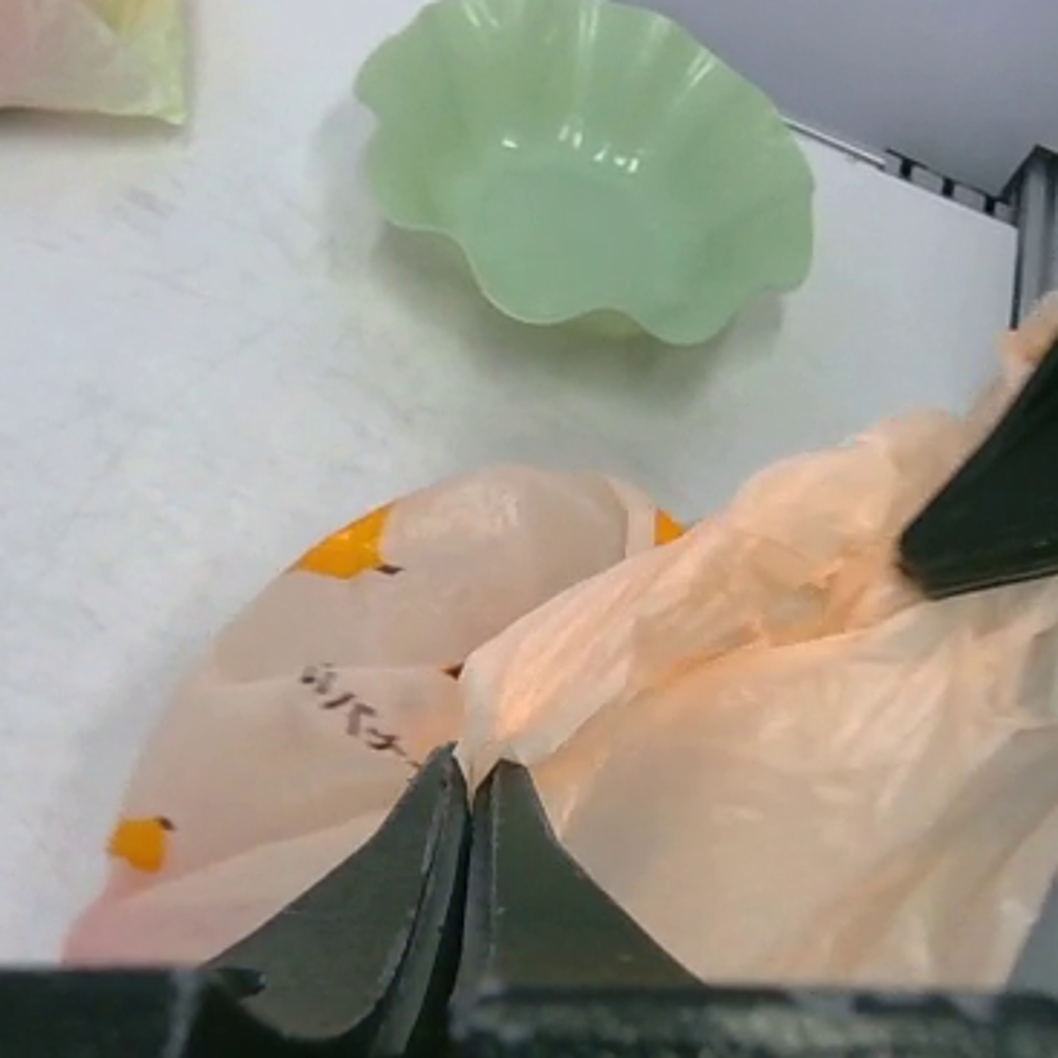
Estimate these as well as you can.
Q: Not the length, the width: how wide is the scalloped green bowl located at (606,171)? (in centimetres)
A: Around 21.3 centimetres, I'd say.
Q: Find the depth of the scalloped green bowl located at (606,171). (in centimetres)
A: It's about 61.2 centimetres away.
